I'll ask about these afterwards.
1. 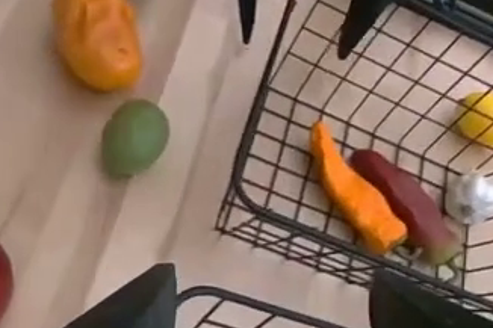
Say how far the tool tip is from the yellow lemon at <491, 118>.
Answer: 17.7 in
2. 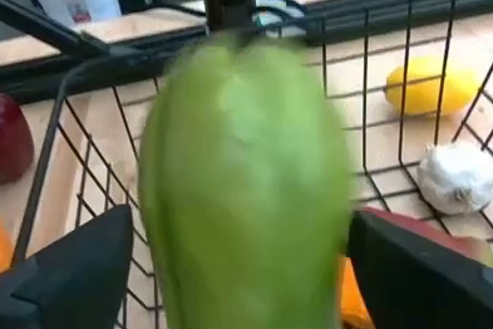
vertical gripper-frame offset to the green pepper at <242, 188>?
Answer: up by 0.7 in
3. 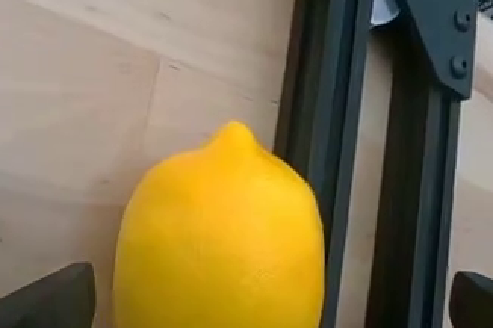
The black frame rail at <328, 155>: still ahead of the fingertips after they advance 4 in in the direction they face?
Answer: no
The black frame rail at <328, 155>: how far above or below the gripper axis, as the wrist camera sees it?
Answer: up by 0.4 in
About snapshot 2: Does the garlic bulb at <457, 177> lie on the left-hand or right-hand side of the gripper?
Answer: right
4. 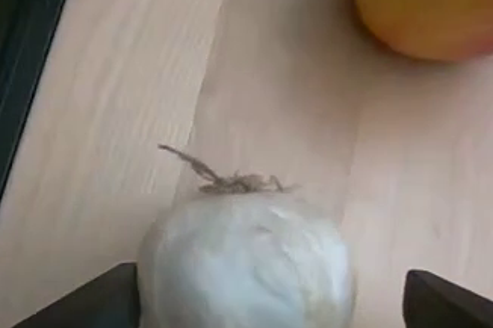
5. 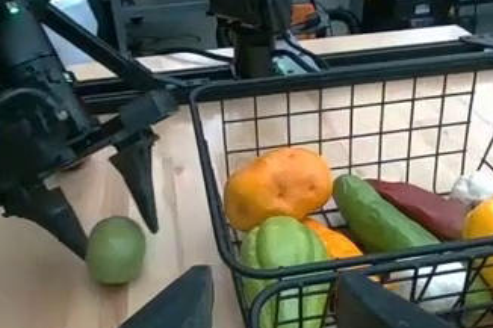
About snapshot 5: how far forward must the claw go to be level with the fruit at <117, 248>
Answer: 9.7 in
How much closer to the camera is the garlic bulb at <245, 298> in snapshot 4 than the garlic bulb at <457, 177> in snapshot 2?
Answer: 6.5 in
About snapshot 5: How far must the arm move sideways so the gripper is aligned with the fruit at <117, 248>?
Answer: left by 4.0 in
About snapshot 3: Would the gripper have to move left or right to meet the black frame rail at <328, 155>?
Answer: right
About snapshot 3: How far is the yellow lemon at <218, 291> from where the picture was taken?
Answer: 4.2 in
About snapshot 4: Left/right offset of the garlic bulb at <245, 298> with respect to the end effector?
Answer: left by 0.3 in
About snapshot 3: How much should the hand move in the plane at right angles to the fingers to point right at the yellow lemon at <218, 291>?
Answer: left by 0.5 in, down by 0.0 in
